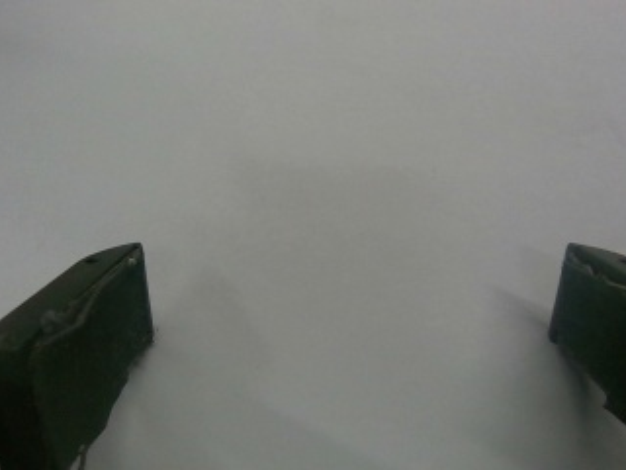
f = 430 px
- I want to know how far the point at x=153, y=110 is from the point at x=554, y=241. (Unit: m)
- Close to 0.132 meters.
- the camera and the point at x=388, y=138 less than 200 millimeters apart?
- yes
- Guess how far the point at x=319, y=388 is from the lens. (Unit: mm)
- 91 millimeters.
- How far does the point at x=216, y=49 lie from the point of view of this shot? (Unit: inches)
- That's 6.7 inches.
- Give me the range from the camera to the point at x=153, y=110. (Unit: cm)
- Its depth is about 14.7 centimeters.
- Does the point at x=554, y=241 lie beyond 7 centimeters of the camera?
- yes
